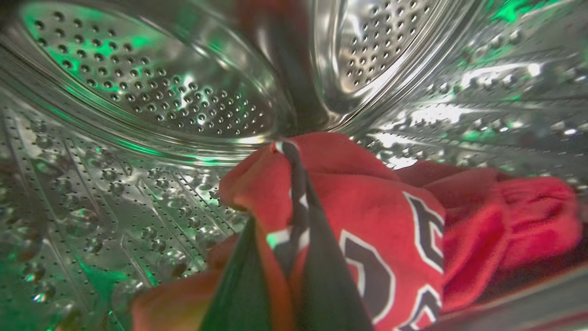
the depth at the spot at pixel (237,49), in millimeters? The estimated depth of the spot at pixel (237,49) from the camera is 279 mm.
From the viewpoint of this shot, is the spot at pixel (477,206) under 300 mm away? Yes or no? yes
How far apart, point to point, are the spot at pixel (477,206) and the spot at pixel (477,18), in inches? The spot at pixel (477,206) and the spot at pixel (477,18) are 10.0 in apart.
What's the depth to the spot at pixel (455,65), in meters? The spot at pixel (455,65) appears at a camera distance of 0.299 m.
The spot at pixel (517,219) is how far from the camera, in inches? From the viewpoint of this photo, the spot at pixel (517,219) is 5.8 in away.
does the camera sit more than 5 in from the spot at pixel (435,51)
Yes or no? yes
